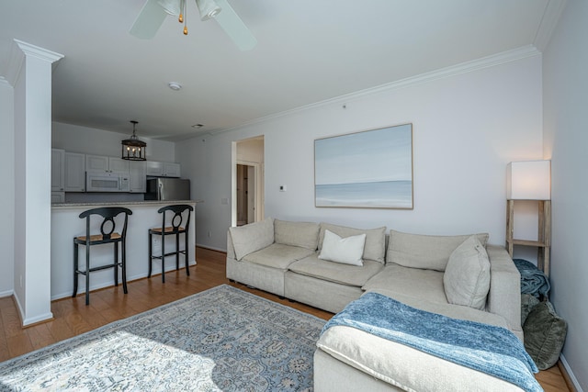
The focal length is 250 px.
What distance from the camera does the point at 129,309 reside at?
264cm

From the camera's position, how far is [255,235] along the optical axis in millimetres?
3510

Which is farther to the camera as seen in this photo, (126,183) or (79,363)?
(126,183)

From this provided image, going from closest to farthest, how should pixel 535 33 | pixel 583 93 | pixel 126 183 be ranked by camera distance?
1. pixel 583 93
2. pixel 535 33
3. pixel 126 183

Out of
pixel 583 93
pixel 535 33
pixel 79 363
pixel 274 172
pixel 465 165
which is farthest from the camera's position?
pixel 274 172

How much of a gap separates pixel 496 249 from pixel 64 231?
4.60 meters

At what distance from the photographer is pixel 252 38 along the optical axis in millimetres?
1792

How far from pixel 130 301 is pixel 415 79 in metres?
4.12

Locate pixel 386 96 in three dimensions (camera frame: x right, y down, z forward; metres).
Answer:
(1.16, -1.24, 3.17)

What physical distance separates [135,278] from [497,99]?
16.1 ft

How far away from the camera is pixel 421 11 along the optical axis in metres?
1.87

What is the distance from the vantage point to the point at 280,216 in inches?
168

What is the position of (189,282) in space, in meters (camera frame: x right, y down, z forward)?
(-1.44, 1.19, 3.49)

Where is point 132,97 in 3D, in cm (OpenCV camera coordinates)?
(-224, -137, 352)

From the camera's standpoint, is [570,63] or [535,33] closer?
[570,63]

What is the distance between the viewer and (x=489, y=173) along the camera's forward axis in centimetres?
256

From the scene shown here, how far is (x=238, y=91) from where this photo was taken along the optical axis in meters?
3.30

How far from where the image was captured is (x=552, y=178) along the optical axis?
206 cm

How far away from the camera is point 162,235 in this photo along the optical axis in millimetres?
3582

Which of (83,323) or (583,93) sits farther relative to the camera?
(83,323)

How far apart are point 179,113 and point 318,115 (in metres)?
2.29

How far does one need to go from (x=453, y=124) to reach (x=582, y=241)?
1.61m

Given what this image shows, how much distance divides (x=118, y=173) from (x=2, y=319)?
11.0 feet
